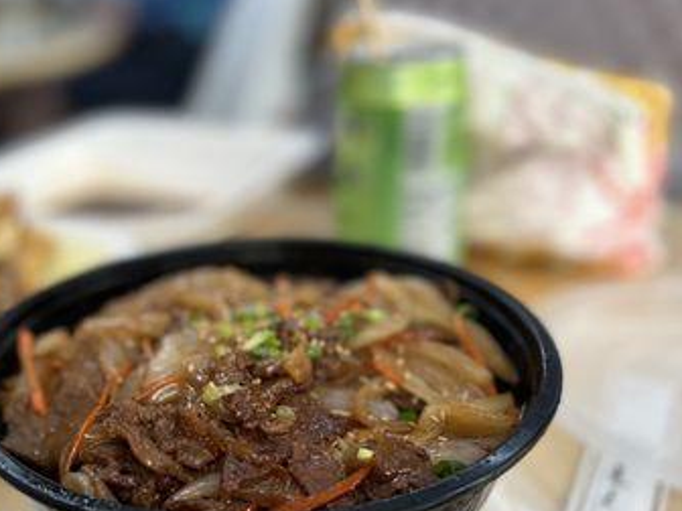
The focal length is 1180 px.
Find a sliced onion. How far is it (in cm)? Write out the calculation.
Location: (469, 420)
Opposite edges: (423, 414), (514, 424)
Size in the image = sqrt((514 - 423)^2 + (424 - 414)^2) = 92 px
Actual size ≈ 3.1 cm
Distance from the camera = focal length * actual size / size in the image = 1180 * 3.1 / 92 = 39.8 cm
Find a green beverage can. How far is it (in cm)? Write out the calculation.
Location: (402, 151)
Opposite edges: (400, 248), (404, 47)
Size in the image = sqrt((404 - 400)^2 + (248 - 47)^2) = 201 px
Actual size ≈ 9.8 cm
Distance from the camera = focal length * actual size / size in the image = 1180 * 9.8 / 201 = 57.5 cm
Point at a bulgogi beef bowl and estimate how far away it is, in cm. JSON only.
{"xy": [260, 416], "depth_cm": 39.0}
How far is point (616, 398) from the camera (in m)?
0.514
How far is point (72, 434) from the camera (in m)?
0.401
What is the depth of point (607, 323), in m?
0.579
